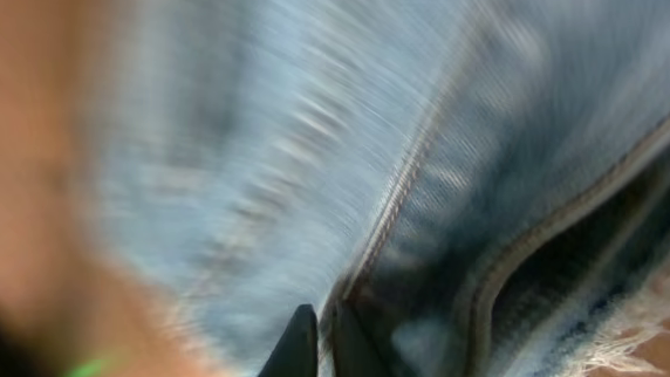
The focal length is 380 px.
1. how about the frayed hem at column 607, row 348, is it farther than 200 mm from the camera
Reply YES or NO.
NO.
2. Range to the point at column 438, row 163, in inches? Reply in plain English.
From the lens, the point at column 438, row 163 is about 6.2 in away.
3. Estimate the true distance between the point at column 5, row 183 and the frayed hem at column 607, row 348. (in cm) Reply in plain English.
The frayed hem at column 607, row 348 lies at a distance from the point at column 5, row 183 of about 42.8 cm.
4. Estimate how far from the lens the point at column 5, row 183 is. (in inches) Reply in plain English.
Along the camera's viewing axis, the point at column 5, row 183 is 12.5 in out.
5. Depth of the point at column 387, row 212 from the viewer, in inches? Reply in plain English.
The camera is separated from the point at column 387, row 212 by 6.6 in.
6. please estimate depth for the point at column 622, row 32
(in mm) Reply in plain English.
Along the camera's viewing axis, the point at column 622, row 32 is 128 mm out.
